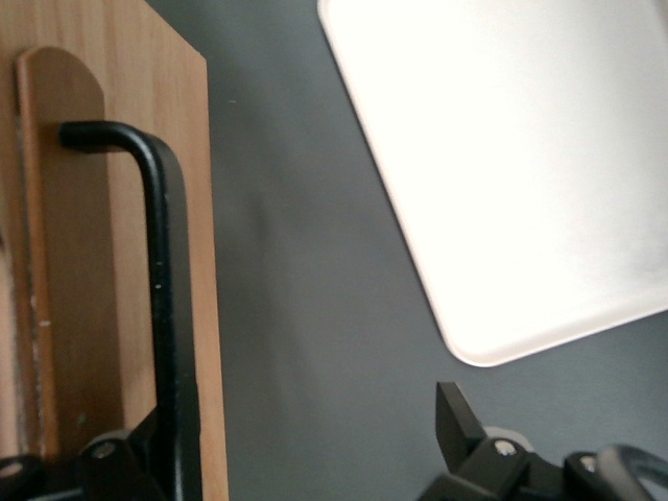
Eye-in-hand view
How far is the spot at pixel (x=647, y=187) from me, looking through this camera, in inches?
About 13.6 in from the camera.
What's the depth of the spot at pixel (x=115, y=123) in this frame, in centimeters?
That's 11.8 cm.
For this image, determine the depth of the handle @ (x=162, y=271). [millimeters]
Looks like 114 mm.
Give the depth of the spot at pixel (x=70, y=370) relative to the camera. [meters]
Estimated at 0.118 m.
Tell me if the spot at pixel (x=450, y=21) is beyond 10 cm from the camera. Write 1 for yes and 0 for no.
1
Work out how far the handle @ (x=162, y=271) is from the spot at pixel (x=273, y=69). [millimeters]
Roughly 315 mm in a straight line.
